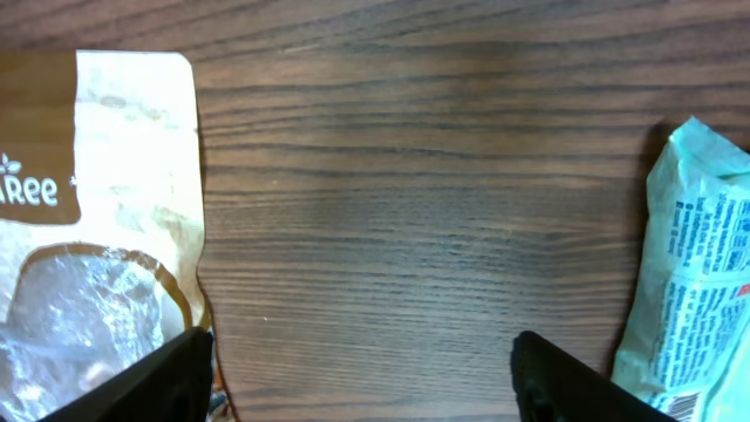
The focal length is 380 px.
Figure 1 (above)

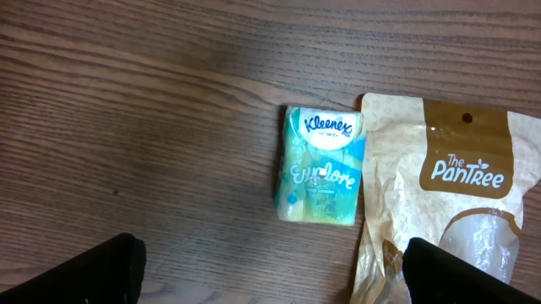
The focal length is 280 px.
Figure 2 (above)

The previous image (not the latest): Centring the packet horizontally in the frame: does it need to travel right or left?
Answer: right
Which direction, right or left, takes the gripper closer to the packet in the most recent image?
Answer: right
